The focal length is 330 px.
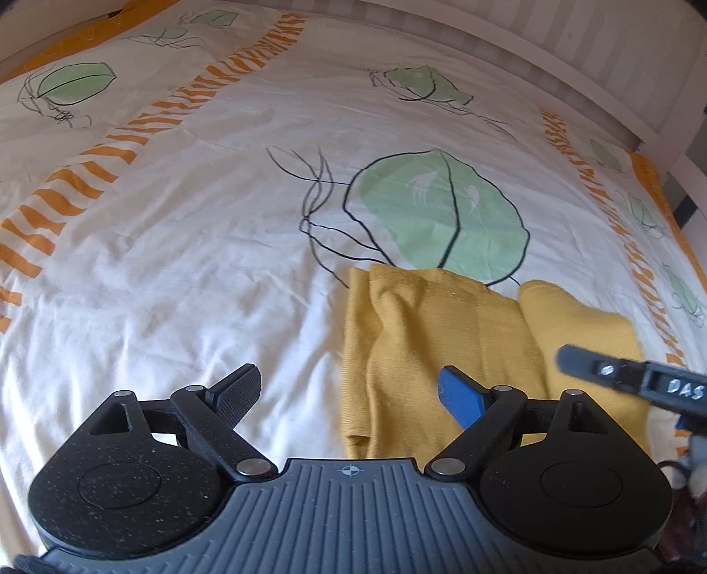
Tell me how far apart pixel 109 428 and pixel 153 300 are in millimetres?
174

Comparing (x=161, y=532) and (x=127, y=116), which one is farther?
(x=127, y=116)

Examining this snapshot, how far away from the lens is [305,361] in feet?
0.744

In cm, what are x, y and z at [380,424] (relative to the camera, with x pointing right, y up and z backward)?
(2.0, -8.2, -20.0)

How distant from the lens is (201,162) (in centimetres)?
32.8

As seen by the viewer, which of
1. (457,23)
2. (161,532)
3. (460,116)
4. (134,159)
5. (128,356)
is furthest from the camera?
(457,23)

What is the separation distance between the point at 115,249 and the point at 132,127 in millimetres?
243

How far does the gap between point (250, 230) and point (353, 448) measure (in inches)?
8.07

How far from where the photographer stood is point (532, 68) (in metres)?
0.777

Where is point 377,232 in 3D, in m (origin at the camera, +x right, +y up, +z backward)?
(0.027, 0.063, -0.323)

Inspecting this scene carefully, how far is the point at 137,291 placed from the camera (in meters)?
0.222

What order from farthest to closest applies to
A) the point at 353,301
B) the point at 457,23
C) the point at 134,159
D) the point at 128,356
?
the point at 457,23 > the point at 134,159 > the point at 353,301 > the point at 128,356

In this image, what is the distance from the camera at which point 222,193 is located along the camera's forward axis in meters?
0.309

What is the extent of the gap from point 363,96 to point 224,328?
0.527m

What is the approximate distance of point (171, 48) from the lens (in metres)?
0.435

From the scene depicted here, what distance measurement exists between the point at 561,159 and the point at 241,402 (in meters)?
0.833

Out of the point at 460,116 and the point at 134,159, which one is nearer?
the point at 134,159

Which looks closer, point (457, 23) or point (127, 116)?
point (127, 116)

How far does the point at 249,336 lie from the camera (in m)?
0.225

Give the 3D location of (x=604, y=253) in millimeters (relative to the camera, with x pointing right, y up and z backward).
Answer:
(415, 68, -416)

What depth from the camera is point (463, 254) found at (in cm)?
33.5

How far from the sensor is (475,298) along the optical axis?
29.3cm

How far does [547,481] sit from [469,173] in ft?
1.557
